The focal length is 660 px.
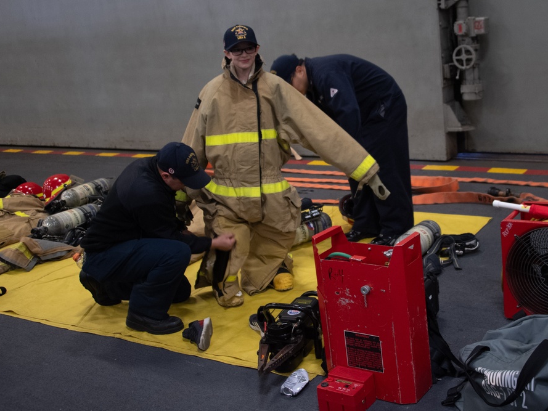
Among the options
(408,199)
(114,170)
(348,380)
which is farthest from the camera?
(114,170)

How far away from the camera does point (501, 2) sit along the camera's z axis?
7.27 m

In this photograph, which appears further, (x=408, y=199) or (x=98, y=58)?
(x=98, y=58)

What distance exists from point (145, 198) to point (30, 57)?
29.5 ft

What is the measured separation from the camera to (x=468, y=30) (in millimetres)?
7302

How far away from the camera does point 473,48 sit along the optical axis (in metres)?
7.35

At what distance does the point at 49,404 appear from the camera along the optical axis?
352cm

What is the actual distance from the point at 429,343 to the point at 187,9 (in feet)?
23.8

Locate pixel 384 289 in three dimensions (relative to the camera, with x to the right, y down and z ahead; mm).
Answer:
(505, 384, 3021)

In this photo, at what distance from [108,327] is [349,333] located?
73.0 inches

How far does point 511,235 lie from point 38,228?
416 cm

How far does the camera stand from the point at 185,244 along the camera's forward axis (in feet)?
13.6

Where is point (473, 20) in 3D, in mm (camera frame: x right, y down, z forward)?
(2170, -2016, 7244)

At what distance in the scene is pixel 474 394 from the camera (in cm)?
298

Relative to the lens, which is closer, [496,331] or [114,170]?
[496,331]

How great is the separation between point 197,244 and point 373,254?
4.17ft

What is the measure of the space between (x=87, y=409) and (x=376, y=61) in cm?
578

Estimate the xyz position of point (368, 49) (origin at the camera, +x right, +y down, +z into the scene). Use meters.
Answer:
(1.14, -1.88, 8.01)

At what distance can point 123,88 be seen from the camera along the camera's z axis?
10525 millimetres

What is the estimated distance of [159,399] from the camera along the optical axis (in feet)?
11.3

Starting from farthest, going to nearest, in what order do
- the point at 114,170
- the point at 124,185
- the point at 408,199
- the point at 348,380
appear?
the point at 114,170 → the point at 408,199 → the point at 124,185 → the point at 348,380

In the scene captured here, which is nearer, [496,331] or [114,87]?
[496,331]

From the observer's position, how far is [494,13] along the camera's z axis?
734 cm
